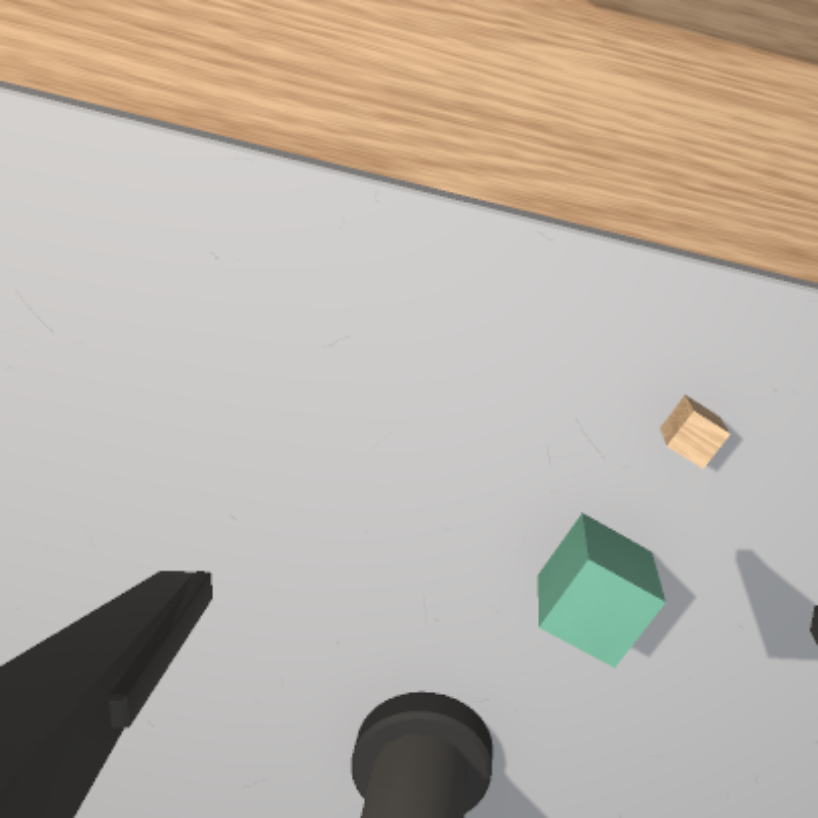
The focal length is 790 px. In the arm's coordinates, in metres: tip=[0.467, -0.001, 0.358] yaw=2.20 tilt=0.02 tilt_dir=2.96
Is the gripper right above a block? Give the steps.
Block: at (695, 432)
Where the gripper would land: (523, 249)
Gap right in the picture ≈ 0.098 m
Gap up in the picture ≈ -0.091 m
Picture right, in the arm's axes = (cos(yaw), sin(yaw)) = (cos(2.20), sin(2.20)) = (-0.589, 0.808)
Picture up, in the arm's axes = (-sin(yaw), cos(yaw)) = (-0.808, -0.589)
Move = gap right * picture right + gap up * picture up = 0.098 * (-0.589, 0.808) + (-0.091) * (-0.808, -0.589) = (0.016, 0.133) m
New position = tip + move = (0.467, -0.001) + (0.016, 0.133) = (0.483, 0.132) m
Length of the move = sqrt(0.016^2 + 0.133^2) = 0.134 m
Lined up (within 0.02 m)? 0.134 >= 0.02, so no
